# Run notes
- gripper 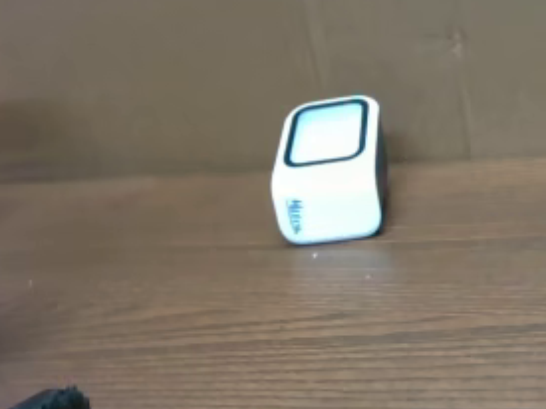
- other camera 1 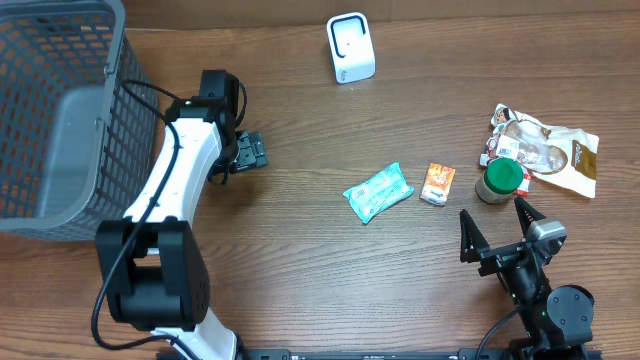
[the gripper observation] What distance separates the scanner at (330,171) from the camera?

Its depth is about 0.532 m.

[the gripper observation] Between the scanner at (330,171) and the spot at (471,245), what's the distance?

They're about 0.130 m apart.

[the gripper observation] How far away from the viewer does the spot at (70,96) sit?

About 0.860 m.

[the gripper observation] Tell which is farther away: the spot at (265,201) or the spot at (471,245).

The spot at (265,201) is more distant.

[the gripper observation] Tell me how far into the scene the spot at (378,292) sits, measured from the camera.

0.462 m or so.

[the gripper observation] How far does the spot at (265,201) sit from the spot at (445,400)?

0.355 m

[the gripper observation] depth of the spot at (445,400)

0.347 m or so.

